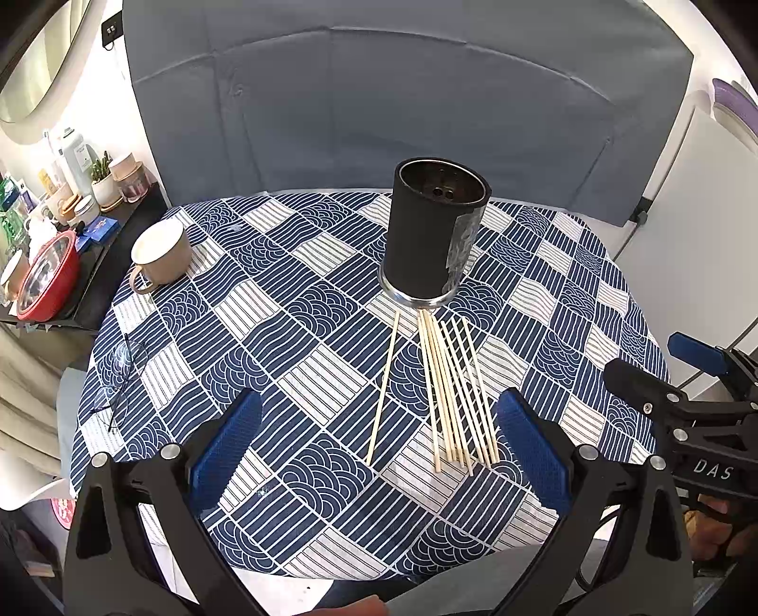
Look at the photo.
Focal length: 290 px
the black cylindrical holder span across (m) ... 0.099
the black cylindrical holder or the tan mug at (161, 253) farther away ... tan mug
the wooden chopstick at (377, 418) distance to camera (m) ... 0.291
